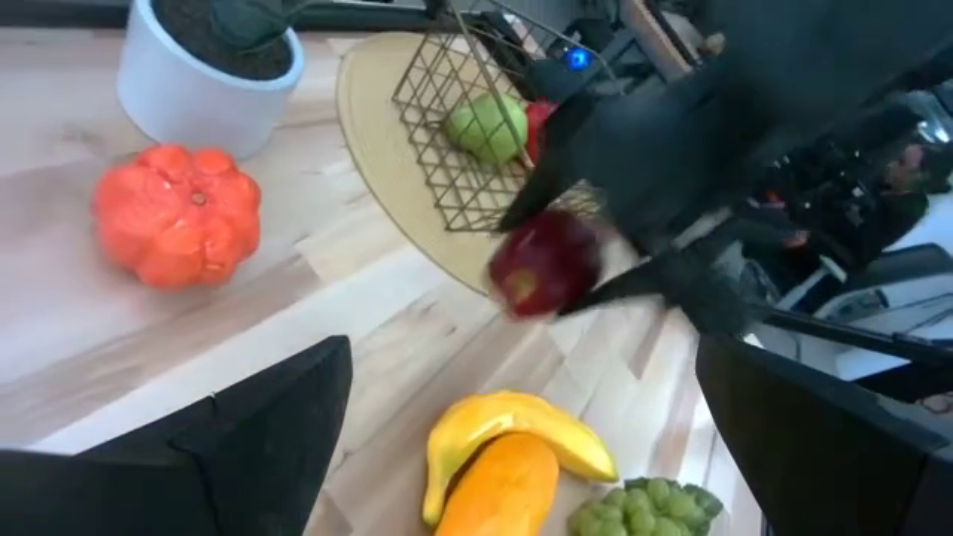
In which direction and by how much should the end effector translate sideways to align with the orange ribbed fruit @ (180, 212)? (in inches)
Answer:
left 6.3
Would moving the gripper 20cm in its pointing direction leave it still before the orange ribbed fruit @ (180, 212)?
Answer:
nope
